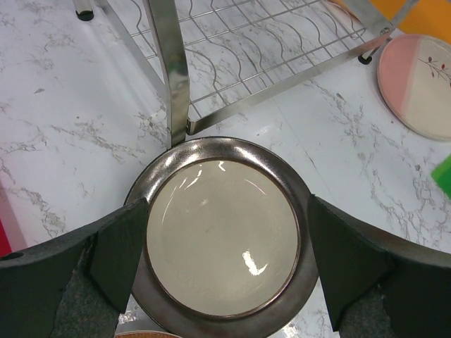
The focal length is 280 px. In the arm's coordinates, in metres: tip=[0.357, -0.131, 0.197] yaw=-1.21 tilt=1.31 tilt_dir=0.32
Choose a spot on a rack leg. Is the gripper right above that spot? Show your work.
Rack leg: pixel (87, 14)
Going straight down, the gripper lands at: (202, 252)
Gap right in the picture ≈ -0.185 m
Gap up in the picture ≈ 0.329 m
Picture right, in the arm's axes = (cos(yaw), sin(yaw)) = (cos(-1.21), sin(-1.21)) = (0.353, -0.936)
Picture up, in the arm's axes = (-sin(yaw), cos(yaw)) = (0.936, 0.353)
Move = gap right * picture right + gap up * picture up = -0.185 * (0.353, -0.936) + 0.329 * (0.936, 0.353) = (0.243, 0.289) m
Target = tip + move = (0.357, -0.131) + (0.243, 0.289) = (0.600, 0.158) m
Distance to move = sqrt(0.243^2 + 0.289^2) = 0.378 m
Lined up (within 0.02 m)? 0.378 >= 0.02, so no
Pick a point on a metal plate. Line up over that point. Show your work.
Metal plate: pixel (179, 320)
Going straight down, the gripper lands at: (202, 252)
Gap right in the picture ≈ -0.021 m
Gap up in the picture ≈ -0.067 m
Picture right, in the arm's axes = (cos(yaw), sin(yaw)) = (cos(-1.21), sin(-1.21)) = (0.353, -0.936)
Picture up, in the arm's axes = (-sin(yaw), cos(yaw)) = (0.936, 0.353)
Move = gap right * picture right + gap up * picture up = -0.021 * (0.353, -0.936) + (-0.067) * (0.936, 0.353) = (-0.070, -0.004) m
Target = tip + move = (0.357, -0.131) + (-0.070, -0.004) = (0.287, -0.135) m
Distance to move = sqrt((-0.070)^2 + (-0.004)^2) = 0.070 m
Lined up before moving (within 0.02 m)? 0.070 >= 0.02, so no
